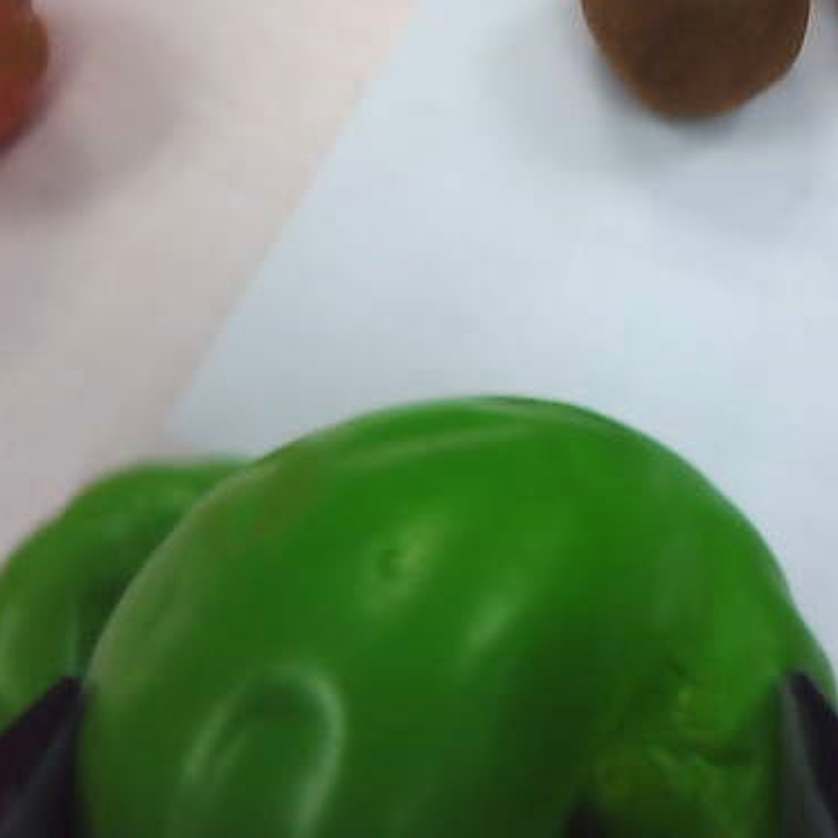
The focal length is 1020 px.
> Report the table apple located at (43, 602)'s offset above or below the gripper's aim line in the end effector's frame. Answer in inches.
The gripper's vertical error to the table apple located at (43, 602), expressed in its own frame, is 2.3 inches down.
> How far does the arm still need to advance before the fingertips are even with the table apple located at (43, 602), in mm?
About 62 millimetres, forward only.
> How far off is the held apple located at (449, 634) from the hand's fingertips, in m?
Around 0.019 metres to the held apple located at (449, 634).
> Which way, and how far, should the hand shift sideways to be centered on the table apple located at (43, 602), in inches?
Something like 3.0 inches to the left.
